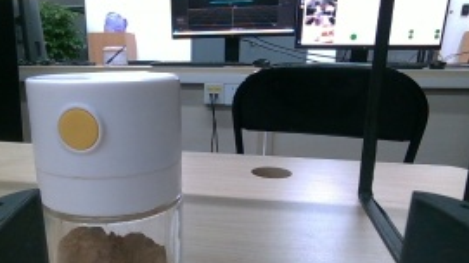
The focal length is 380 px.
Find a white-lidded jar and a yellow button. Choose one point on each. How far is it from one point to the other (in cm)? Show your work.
White-lidded jar: pixel (106, 115), depth ≈ 12.5 cm
Yellow button: pixel (77, 121), depth ≈ 12.5 cm
Difference in the image plane ≈ 1.0 cm
Depth difference = 12.5 − 12.5 = 0.0 cm
Straight-line distance = √(difference in the image plane² + depth difference²) = √(1.0² + 0.0²) = 1.0 cm
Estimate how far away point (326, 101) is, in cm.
85.7
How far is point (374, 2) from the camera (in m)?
1.569
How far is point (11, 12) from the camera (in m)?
1.339
